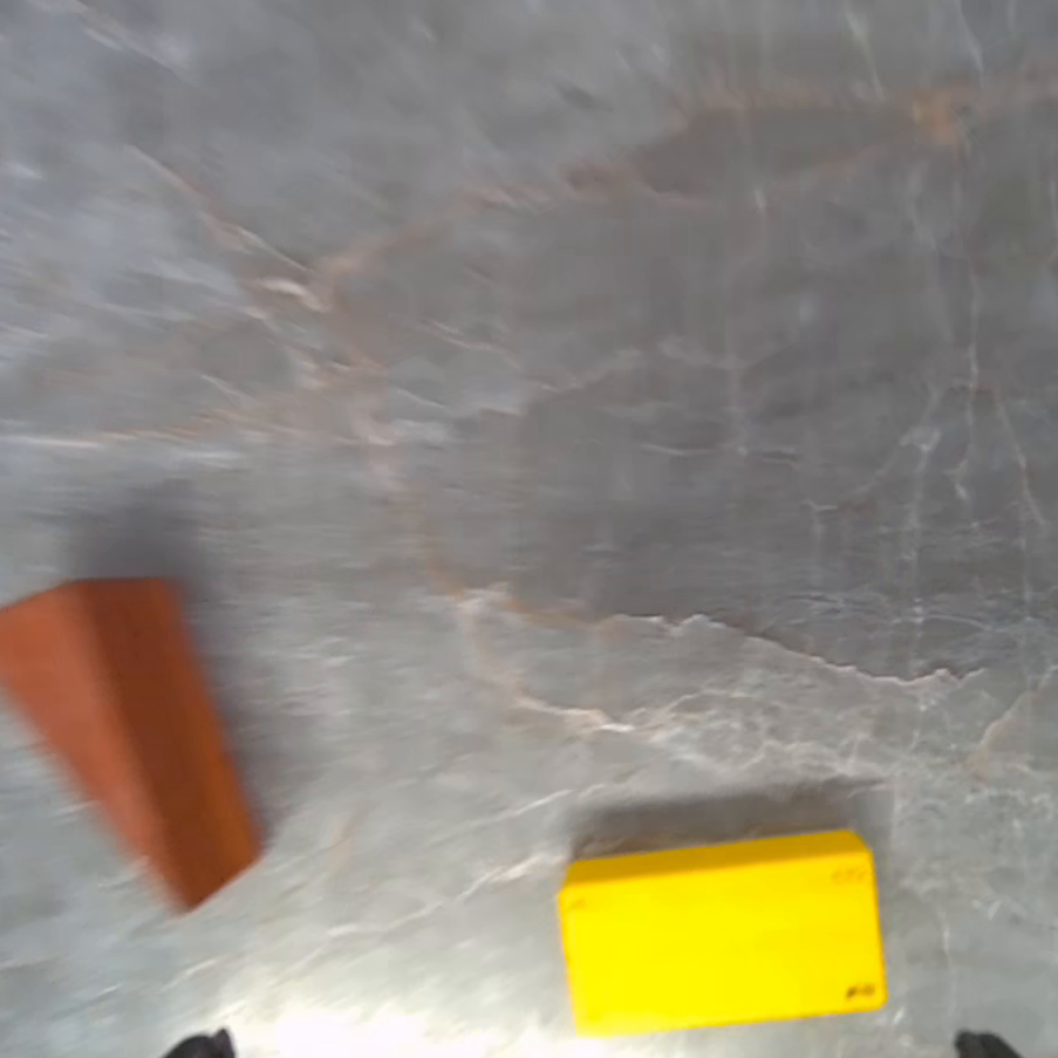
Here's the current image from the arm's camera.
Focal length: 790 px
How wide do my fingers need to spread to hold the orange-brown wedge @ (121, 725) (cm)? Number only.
3.4

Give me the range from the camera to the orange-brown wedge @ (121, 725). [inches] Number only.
5.6

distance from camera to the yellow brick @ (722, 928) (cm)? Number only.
14.8

